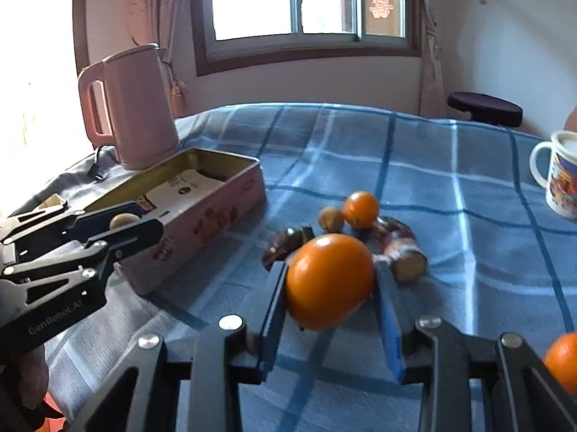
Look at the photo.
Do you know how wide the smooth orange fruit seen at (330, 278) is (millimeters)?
approximately 39 millimeters
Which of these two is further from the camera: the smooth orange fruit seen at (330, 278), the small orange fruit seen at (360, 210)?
the small orange fruit
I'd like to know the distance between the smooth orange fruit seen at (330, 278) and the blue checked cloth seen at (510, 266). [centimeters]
approximately 22 centimeters
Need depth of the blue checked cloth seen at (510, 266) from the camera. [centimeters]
approximately 22 centimeters
